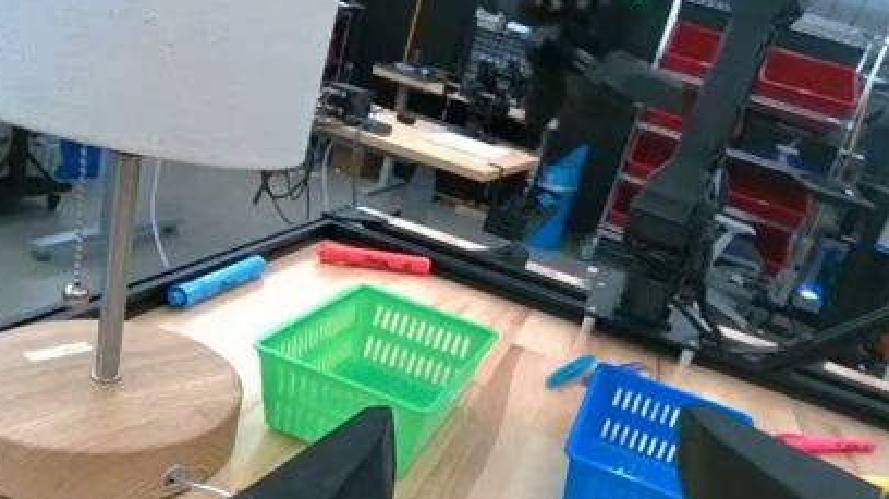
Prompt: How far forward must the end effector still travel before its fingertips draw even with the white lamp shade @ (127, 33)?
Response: around 0.185m

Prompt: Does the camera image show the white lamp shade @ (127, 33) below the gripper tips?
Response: nope

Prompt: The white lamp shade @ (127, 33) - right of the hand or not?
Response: nope

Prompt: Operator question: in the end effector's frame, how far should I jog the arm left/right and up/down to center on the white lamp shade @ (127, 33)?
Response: 0.142m left, then 0.067m up

